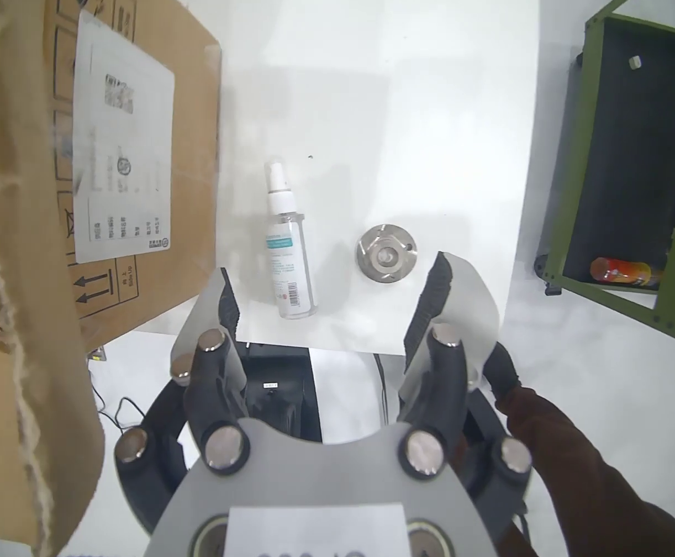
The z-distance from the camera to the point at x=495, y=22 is 7.8 in.
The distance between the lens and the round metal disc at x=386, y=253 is 9.5 in.
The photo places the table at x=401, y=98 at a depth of 8.7 in.
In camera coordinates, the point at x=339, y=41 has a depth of 8.5 in.
